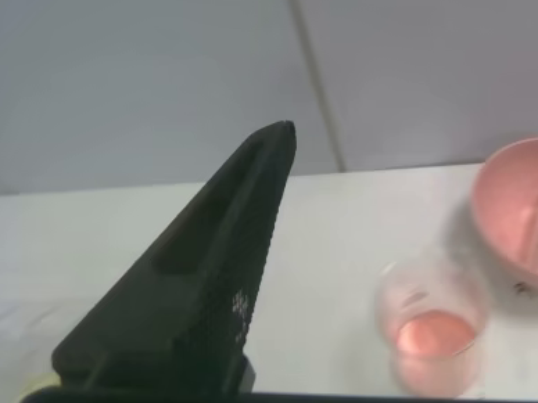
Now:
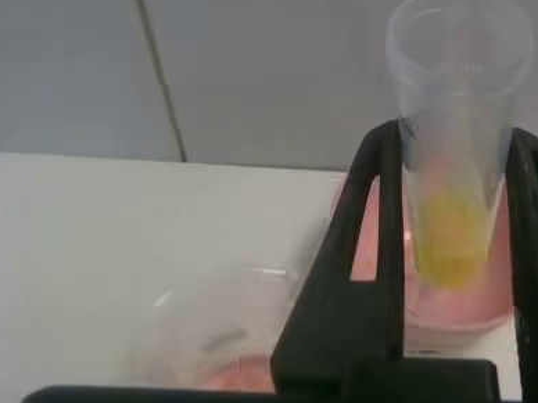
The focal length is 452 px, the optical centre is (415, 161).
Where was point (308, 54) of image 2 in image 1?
[435, 81]
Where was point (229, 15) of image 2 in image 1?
[375, 64]
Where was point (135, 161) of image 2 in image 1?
[310, 176]
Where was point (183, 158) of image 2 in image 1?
[342, 168]
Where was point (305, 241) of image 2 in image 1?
[449, 223]
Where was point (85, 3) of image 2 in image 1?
[277, 73]
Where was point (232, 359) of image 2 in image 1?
[417, 313]
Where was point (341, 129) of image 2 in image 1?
[463, 131]
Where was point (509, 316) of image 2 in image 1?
out of view
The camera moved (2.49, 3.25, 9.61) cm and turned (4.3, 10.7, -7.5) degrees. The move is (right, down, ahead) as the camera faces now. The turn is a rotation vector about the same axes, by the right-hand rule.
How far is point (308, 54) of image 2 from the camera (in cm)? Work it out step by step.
Same point in image 1: (435, 81)
Lens distortion: small
Without the rotation = (435, 81) rotated by (-4.3, -10.7, 7.5) degrees = (359, 113)
Shift in y = 113 - 54 = 59 px
Pixels from centre = 113 - 161 = -48 px
Depth = (focal length * move down - pixels from centre * move ahead) / shift = (452 * 3.25 - (-48) * 9.61) / 59 = (1469 - (-461.28)) / 59 = 1930.28 / 59 = 32.7 cm
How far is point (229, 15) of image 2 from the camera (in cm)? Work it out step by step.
Same point in image 1: (375, 64)
Lens distortion: small
Without the rotation = (375, 64) rotated by (-4.3, -10.7, 7.5) degrees = (300, 86)
Shift in x = 300 - 229 = 71 px
Pixels from centre = 300 - 415 = -115 px
Depth = (focal length * move right - pixels from centre * move ahead) / shift = (452 * 2.49 - (-115) * 9.61) / 71 = (1125.48 - (-1105.15)) / 71 = 2230.63 / 71 = 31.4 cm
